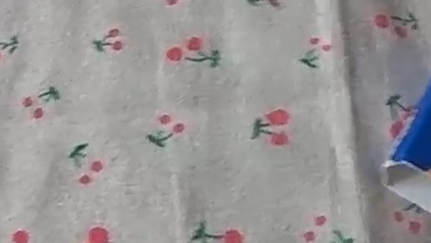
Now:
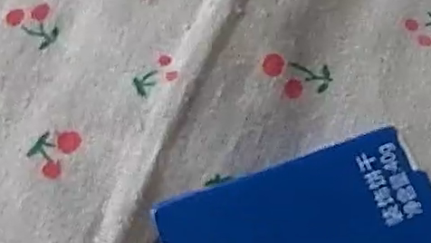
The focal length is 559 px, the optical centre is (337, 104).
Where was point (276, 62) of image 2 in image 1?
[382, 18]
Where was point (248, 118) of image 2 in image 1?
[386, 57]
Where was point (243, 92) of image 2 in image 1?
[375, 42]
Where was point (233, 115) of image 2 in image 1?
[376, 59]
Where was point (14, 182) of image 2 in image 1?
[253, 160]
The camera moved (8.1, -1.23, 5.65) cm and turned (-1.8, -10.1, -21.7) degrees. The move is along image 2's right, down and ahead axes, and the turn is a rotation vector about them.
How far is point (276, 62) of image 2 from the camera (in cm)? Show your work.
Same point in image 1: (382, 18)
Lens distortion: small
Corrected for the turn = (382, 18) rotated by (1.8, 10.1, 21.7) degrees = (515, 40)
Disparity in x = 515 − 276 = 239 px
Pixels from centre = 515 − 337 = 178 px
Depth = (focal length × move right − pixels from centre × move ahead) ÷ disparity = (559 × 8.1 − 178 × 5.65) ÷ 239 = (4527.9 − 1005.7) ÷ 239 = 3522.2 ÷ 239 = 14.7 cm
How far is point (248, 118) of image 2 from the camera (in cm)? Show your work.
Same point in image 1: (386, 57)
Lens distortion: small
Corrected for the turn = (386, 57) rotated by (1.8, 10.1, 21.7) degrees = (504, 79)
Disparity in x = 504 − 248 = 256 px
Pixels from centre = 504 − 337 = 167 px
Depth = (focal length × move right − pixels from centre × move ahead) ÷ disparity = (559 × 8.1 − 167 × 5.65) ÷ 256 = (4527.9 − 943.55) ÷ 256 = 3584.35 ÷ 256 = 14.0 cm
